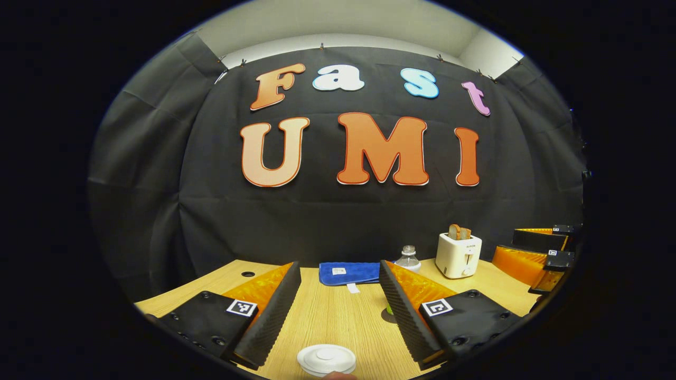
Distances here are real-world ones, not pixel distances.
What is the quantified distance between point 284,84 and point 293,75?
74mm

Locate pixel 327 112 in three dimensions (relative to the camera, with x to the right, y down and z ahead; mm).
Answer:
(-45, -367, 608)

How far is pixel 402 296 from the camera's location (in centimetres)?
7.7

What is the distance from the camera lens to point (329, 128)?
60.5cm

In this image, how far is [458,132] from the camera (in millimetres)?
557

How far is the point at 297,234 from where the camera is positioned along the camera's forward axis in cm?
62.0

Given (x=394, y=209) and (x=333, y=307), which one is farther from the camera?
(x=394, y=209)

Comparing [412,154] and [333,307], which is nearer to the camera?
[333,307]

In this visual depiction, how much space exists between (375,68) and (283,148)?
648mm

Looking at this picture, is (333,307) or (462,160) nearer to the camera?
(333,307)

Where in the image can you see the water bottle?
[408,258]

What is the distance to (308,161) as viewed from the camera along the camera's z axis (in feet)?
2.005

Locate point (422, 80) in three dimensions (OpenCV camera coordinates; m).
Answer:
(0.434, -0.656, 0.603)

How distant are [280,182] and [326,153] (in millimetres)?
212

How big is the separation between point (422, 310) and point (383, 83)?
2.804 ft

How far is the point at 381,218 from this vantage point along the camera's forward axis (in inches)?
23.73

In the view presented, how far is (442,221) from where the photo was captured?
552mm

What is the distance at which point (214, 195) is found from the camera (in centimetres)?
57.7

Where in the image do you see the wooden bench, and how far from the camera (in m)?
[332, 316], 0.307 m
